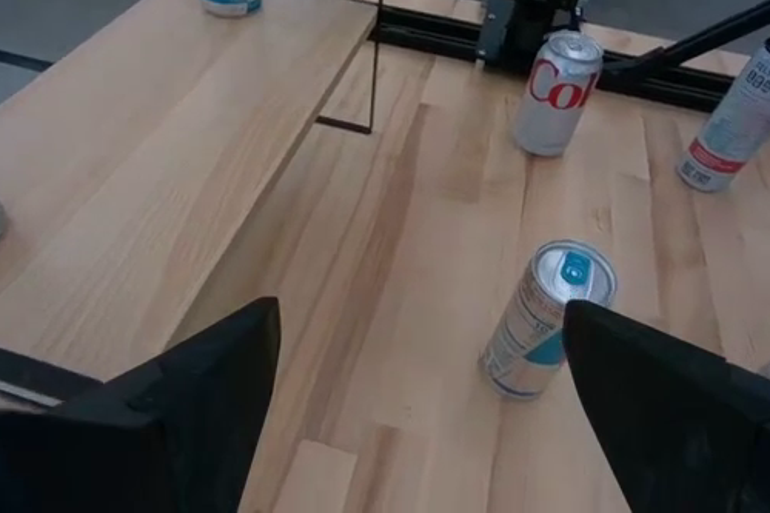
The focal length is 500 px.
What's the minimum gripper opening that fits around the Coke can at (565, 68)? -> From the image, the width of the Coke can at (565, 68) is estimated at 6.1 centimetres.
